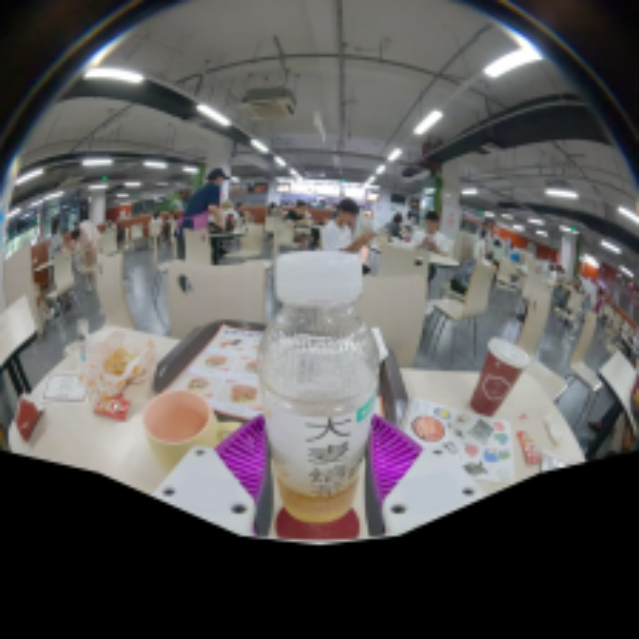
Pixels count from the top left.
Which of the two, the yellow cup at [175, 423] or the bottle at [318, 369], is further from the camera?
yellow cup
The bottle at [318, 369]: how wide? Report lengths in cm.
4.5
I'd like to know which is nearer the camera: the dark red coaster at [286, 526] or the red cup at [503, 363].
dark red coaster
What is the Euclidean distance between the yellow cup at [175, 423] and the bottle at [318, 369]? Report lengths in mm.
253
